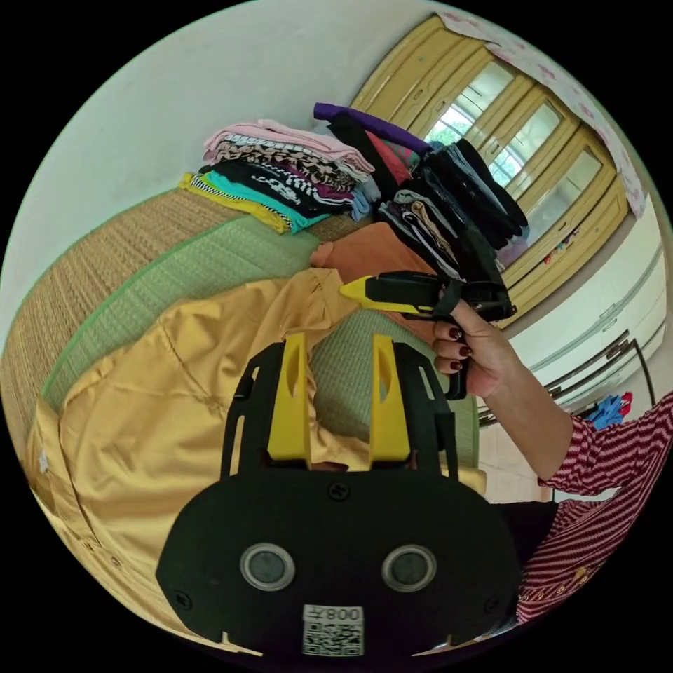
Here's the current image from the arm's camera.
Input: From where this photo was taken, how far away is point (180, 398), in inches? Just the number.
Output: 6.3
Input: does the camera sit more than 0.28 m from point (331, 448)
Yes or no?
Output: no
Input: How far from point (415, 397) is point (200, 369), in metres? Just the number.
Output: 0.208
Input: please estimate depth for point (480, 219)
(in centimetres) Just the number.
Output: 46.0
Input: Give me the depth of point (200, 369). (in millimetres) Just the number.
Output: 181
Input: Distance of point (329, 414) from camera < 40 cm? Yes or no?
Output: yes
